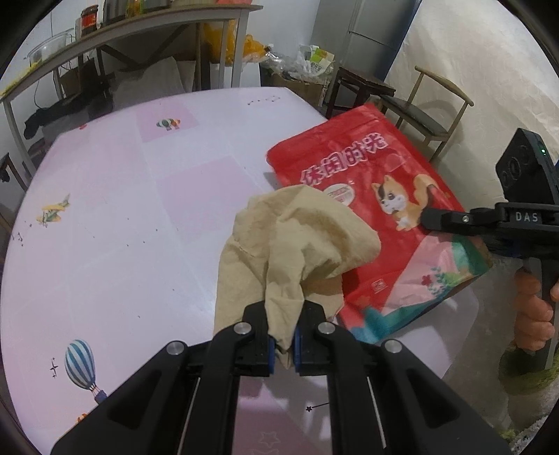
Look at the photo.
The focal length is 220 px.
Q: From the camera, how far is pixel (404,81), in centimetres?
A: Approximately 116.8 cm.
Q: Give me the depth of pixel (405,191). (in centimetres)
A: Approximately 17.1 cm.
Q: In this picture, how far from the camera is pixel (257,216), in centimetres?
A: Maybe 13.5 cm.
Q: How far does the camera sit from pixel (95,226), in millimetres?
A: I'd estimate 171 mm.
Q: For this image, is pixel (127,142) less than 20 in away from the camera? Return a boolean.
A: true
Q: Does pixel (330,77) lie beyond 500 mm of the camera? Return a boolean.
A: true
